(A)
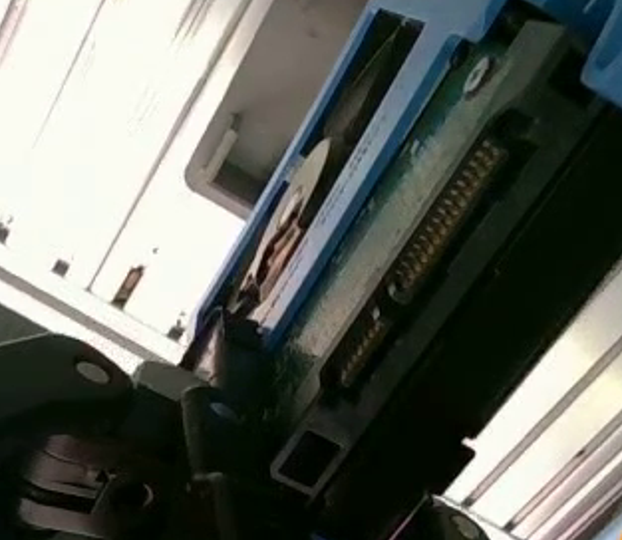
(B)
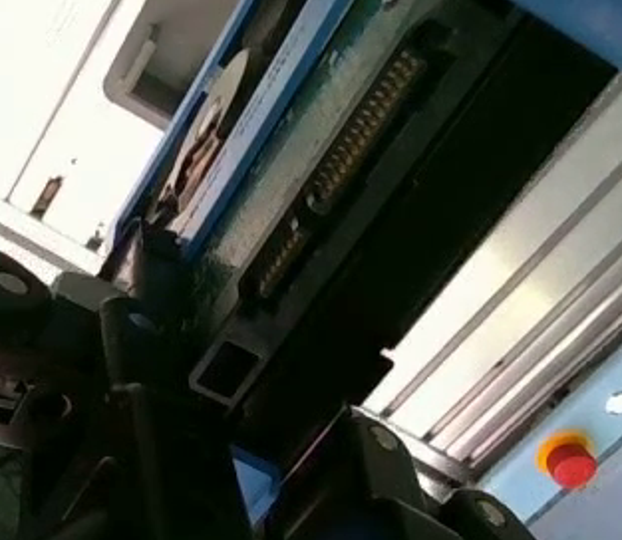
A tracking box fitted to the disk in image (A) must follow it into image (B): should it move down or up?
up
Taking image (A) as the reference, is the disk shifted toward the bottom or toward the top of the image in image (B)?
toward the top
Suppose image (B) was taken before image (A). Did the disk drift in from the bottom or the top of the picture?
the top
